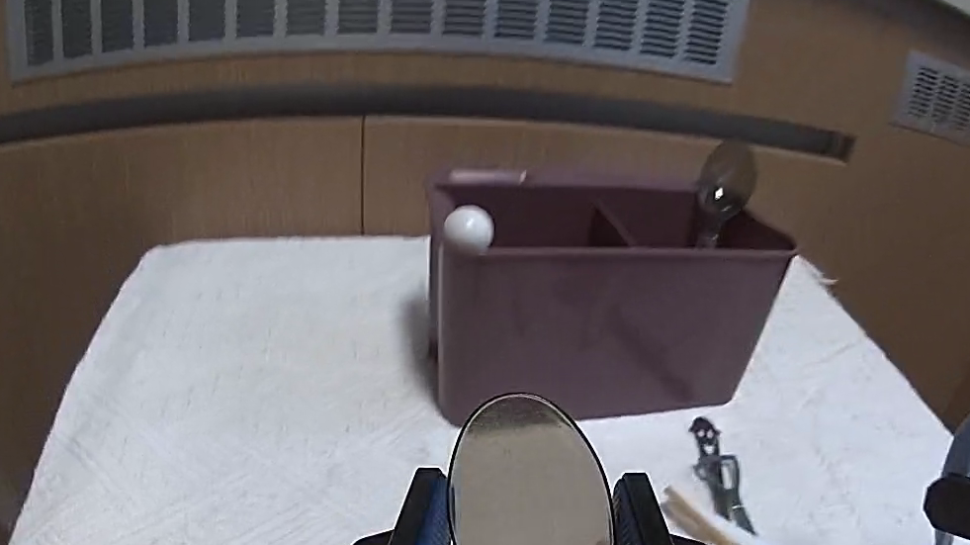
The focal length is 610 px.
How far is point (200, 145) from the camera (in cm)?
40.5
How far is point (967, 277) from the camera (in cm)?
64.6
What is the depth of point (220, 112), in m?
0.40
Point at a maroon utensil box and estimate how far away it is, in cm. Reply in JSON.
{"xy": [594, 306], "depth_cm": 28.0}
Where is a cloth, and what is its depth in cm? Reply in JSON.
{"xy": [248, 417], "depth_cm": 29.2}
